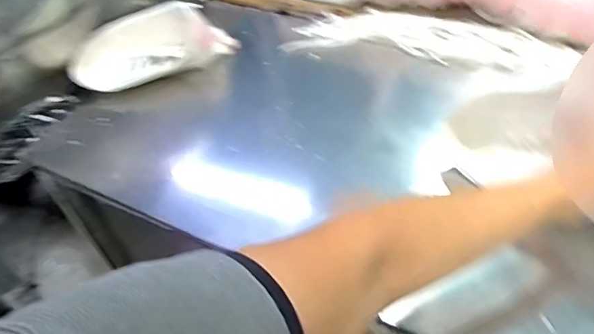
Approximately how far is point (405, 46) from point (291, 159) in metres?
0.43

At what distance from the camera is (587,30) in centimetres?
73.6

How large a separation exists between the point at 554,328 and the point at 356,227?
257 millimetres

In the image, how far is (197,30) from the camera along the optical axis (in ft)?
3.02

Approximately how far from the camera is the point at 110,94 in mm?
882

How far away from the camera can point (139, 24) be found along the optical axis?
0.92 metres

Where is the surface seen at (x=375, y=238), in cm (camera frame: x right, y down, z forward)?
(6.1, 5.4, 39.0)

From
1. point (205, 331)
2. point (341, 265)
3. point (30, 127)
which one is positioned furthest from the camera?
point (30, 127)

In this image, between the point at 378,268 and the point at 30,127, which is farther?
the point at 30,127

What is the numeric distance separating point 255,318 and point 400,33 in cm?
67.0

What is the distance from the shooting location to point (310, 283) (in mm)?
354

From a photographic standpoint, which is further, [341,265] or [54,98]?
[54,98]

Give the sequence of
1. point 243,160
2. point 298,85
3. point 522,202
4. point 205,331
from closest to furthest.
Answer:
point 205,331 < point 522,202 < point 298,85 < point 243,160

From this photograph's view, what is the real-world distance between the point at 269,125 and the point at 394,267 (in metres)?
0.75

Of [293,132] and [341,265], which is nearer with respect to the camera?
[341,265]

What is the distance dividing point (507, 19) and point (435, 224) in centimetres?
51.6

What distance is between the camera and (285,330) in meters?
0.29

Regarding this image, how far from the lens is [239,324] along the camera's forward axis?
277 millimetres

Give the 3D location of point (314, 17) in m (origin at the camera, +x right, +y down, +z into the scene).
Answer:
(0.035, -0.283, 0.959)

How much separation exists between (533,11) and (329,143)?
1.733 ft

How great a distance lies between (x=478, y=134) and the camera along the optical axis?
2.081 ft

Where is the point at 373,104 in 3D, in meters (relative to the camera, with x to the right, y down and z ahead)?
(0.177, -0.144, 1.169)

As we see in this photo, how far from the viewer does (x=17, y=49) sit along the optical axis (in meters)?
0.83
